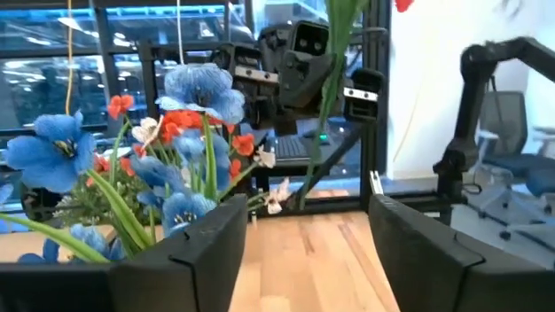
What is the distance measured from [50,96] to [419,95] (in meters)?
4.219

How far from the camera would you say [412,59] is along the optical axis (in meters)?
3.091

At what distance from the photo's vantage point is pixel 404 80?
3.148 m

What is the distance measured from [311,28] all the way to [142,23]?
11.845 feet

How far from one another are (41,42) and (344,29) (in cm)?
416.6

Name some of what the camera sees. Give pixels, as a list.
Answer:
- blue flowers [58, 152]

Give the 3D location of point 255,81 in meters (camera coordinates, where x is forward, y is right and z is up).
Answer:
(0.331, -0.025, 0.085)

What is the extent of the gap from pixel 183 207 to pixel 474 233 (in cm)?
307.2

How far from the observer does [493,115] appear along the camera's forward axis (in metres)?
2.966

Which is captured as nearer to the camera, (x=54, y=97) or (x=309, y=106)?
(x=309, y=106)

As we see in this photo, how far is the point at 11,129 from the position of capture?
3337mm

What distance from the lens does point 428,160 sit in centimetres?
334.1

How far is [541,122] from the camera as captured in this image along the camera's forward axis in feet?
9.324

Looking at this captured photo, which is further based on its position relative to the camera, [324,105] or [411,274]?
[324,105]

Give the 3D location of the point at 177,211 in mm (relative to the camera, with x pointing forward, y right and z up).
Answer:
(158, -55, -31)

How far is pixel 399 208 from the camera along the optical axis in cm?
9.1

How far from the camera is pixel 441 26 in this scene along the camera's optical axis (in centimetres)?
300.7

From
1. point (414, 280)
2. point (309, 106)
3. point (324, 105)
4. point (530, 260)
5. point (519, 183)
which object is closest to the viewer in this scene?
point (414, 280)
